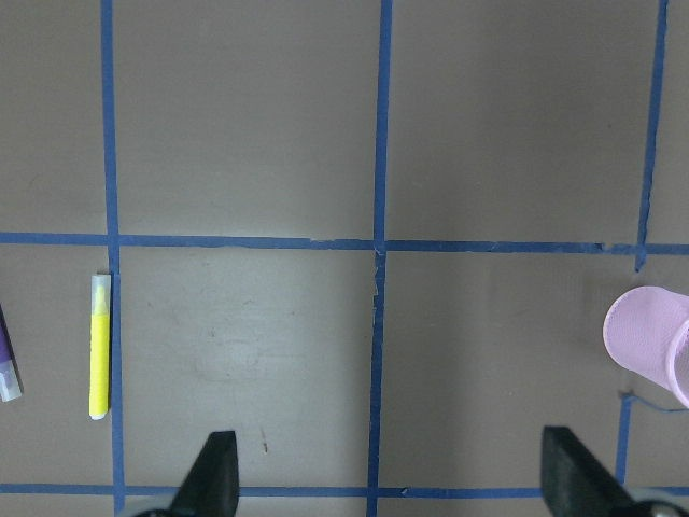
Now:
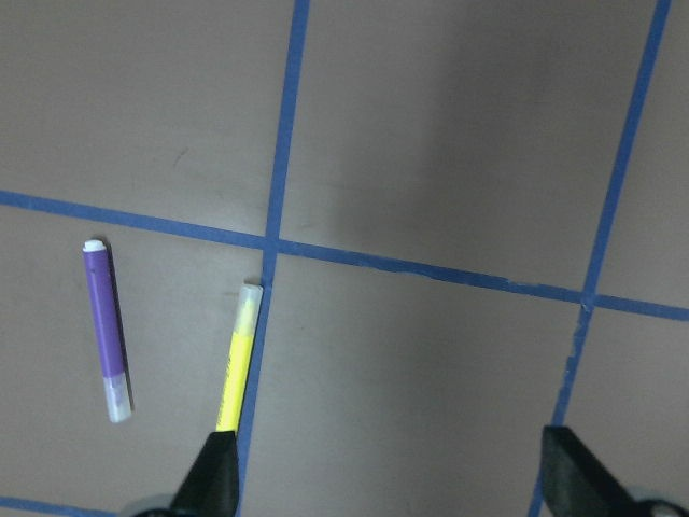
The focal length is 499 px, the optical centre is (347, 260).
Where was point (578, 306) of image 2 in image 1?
[373, 252]
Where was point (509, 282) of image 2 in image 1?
[311, 241]
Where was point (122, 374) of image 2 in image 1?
[8, 362]
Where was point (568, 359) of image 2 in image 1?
[374, 297]
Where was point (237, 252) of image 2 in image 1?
[86, 249]
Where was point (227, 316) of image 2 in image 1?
[87, 303]
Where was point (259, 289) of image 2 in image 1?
[108, 276]
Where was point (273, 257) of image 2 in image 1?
[117, 250]
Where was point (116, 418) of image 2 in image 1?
[7, 398]
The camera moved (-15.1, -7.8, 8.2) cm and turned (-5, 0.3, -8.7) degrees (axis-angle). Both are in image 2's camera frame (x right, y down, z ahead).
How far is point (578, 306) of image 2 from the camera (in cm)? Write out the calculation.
Same point in image 1: (373, 252)
Lens distortion: small
Without the rotation = (373, 252) rotated by (5, -0.3, 8.7) degrees = (375, 212)
Parallax in x = 375 − 578 = -203 px
Pixels from centre = 375 − 347 = 28 px
Depth = (focal length × move right − pixels from centre × move ahead) ÷ parallax = (499 × (-15.1) − 28 × 8.2) ÷ (-203) = (-7534.9 − 229.6) ÷ (-203) = -7764.5 ÷ (-203) = 38.2 cm
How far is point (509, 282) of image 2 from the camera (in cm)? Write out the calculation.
Same point in image 1: (311, 241)
Lens distortion: small
Without the rotation = (311, 241) rotated by (5, -0.3, 8.7) degrees = (315, 192)
Parallax in x = 315 − 509 = -194 px
Pixels from centre = 315 − 347 = -32 px
Depth = (focal length × move right − pixels from centre × move ahead) ÷ parallax = (499 × (-15.1) − (-32) × 8.2) ÷ (-194) = (-7534.9 − (-262.4)) ÷ (-194) = -7272.5 ÷ (-194) = 37.5 cm
